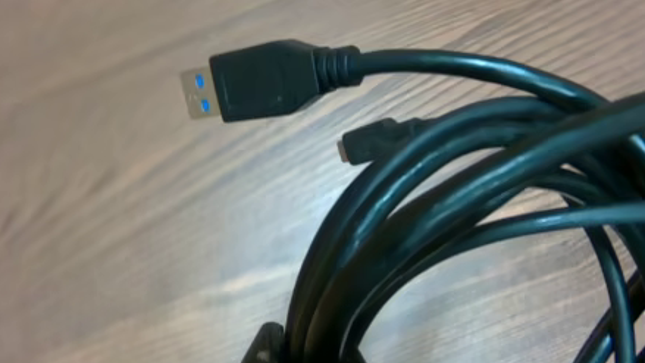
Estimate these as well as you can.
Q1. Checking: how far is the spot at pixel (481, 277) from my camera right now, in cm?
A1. 36.0 cm.

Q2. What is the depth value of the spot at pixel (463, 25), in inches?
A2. Looks like 16.2 in.

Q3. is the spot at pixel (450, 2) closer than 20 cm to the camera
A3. No

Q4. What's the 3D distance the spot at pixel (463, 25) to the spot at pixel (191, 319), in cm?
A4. About 32.8 cm.

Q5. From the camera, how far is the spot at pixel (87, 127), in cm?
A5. 39.4 cm, roughly.

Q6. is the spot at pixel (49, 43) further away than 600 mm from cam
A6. No

